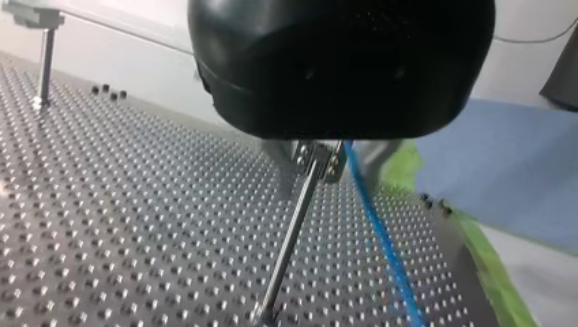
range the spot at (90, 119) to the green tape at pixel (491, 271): 510 mm.
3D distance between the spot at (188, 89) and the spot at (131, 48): 178 mm.
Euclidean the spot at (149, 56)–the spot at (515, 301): 1007 mm.
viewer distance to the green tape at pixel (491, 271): 471 mm.
